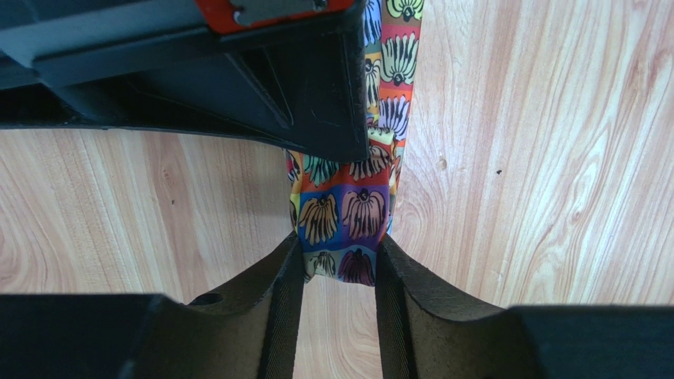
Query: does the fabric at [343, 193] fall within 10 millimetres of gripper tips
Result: No.
